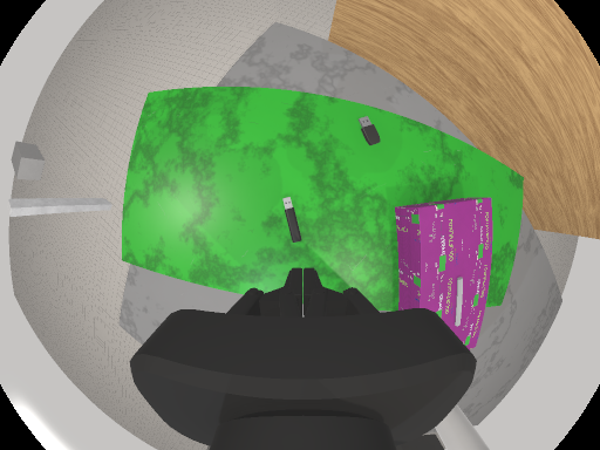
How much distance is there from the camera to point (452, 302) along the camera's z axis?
0.190m

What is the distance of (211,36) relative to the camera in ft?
3.355

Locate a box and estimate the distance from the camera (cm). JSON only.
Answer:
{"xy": [445, 258], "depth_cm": 18.4}

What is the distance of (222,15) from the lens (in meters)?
1.000

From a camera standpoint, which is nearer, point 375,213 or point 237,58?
point 375,213

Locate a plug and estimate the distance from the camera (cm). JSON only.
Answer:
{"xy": [292, 220], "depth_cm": 21.9}

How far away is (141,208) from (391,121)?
0.342 m

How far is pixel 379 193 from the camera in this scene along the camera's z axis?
0.231 meters

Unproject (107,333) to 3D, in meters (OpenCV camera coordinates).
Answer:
(-1.816, 1.021, 1.204)

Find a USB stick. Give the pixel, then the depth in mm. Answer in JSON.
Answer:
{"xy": [369, 131], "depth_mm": 217}

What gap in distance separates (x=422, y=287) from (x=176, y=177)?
1.003 ft

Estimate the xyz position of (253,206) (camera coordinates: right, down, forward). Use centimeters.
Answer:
(-5.1, -2.0, 22.9)

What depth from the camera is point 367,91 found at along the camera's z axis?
221 mm

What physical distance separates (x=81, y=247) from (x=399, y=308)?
2234 millimetres

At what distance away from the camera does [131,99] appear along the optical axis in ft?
3.429

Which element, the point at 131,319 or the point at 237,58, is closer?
the point at 131,319

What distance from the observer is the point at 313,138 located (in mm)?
224

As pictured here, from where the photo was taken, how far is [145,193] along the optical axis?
0.224m

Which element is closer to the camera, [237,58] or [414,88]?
[414,88]

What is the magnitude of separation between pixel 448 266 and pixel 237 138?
0.275 m
